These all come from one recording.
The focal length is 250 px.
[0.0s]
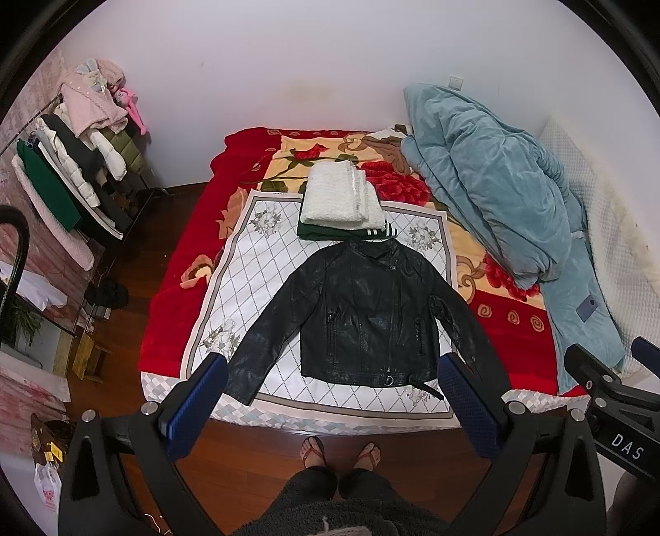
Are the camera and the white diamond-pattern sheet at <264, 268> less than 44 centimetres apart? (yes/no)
No
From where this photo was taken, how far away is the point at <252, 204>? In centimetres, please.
102.6 centimetres
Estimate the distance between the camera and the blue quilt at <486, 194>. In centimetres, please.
73.7 centimetres
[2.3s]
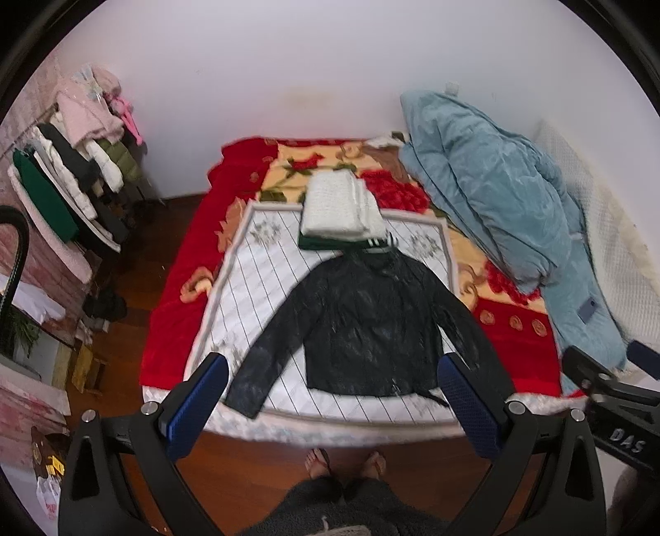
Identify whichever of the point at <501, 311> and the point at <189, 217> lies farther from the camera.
The point at <189, 217>
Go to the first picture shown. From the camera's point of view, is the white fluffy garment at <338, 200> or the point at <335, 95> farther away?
The point at <335, 95>
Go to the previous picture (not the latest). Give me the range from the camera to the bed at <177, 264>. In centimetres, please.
86.8 centimetres
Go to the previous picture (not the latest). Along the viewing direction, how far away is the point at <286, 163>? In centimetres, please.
116.0 centimetres
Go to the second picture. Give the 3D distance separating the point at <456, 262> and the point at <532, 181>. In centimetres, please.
44.9 centimetres
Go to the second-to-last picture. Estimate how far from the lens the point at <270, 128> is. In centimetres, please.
130.7 centimetres
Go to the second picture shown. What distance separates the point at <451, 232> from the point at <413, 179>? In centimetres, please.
33.7 centimetres
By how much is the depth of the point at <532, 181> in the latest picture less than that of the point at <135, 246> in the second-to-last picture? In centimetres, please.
80.9 centimetres
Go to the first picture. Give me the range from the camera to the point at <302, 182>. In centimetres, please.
108.9 centimetres
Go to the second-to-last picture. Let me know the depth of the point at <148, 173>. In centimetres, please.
153.6 centimetres
